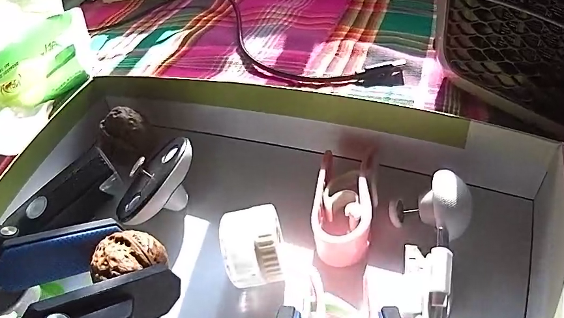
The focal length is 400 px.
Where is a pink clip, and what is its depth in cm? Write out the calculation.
Location: (341, 213)
Opposite edges: (337, 266), (347, 171)
Span in the image = sqrt((347 - 337)**2 + (266 - 171)**2) = 96 px
True span ~ 3.6 cm
Distance from the camera = focal length * true span / span in the image = 400 * 3.6 / 96 = 15.0 cm
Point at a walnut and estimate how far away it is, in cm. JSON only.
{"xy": [124, 252], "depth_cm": 12.3}
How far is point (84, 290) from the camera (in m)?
0.098
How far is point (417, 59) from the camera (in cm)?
23.0
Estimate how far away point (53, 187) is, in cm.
15.6
